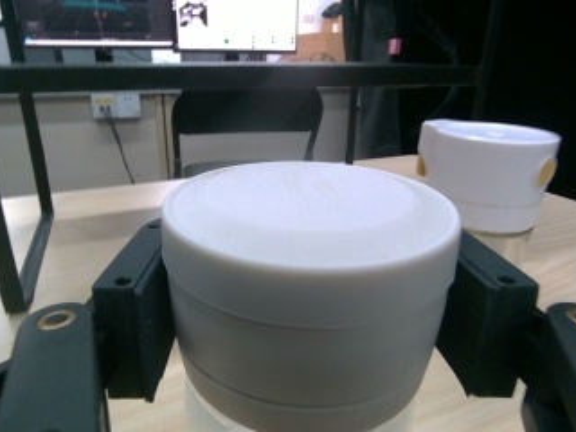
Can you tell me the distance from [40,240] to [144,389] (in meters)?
0.350

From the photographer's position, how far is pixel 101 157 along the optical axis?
134.9 cm

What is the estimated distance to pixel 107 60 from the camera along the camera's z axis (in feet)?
5.430

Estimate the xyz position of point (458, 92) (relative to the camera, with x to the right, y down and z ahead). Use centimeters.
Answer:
(59.7, -43.6, 142.5)

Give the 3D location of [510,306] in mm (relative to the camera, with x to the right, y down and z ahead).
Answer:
(40, 16, 73)

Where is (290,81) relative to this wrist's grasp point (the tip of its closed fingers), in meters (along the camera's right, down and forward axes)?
(0.000, -0.106, 0.179)

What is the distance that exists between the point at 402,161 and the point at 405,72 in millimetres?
400

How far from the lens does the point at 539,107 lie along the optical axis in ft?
4.240

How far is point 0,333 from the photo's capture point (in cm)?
23.5

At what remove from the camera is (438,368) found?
0.780ft

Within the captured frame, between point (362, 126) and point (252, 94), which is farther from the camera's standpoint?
point (362, 126)

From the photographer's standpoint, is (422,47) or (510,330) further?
(422,47)

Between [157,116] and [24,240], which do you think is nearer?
[24,240]

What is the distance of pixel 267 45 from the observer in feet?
5.952

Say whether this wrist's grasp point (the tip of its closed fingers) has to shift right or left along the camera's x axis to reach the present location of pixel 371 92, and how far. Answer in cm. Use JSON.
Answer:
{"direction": "right", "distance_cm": 31.7}

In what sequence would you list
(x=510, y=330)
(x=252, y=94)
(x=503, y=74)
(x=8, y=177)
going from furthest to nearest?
(x=503, y=74) → (x=8, y=177) → (x=252, y=94) → (x=510, y=330)

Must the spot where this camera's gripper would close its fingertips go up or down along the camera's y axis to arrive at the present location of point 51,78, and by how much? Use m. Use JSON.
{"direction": "up", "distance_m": 0.087}

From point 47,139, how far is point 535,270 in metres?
1.398

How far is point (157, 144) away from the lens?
1427 mm

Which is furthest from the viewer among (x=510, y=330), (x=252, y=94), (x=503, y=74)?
(x=503, y=74)

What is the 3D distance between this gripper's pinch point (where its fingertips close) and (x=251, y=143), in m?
1.453

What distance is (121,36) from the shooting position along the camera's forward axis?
5.145ft

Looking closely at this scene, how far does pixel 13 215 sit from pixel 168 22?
4.877ft

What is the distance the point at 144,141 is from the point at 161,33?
0.560m

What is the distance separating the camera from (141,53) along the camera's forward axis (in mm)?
1711

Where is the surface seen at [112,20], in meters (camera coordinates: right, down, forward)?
(-0.718, -0.799, 1.534)

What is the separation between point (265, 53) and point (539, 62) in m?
1.085
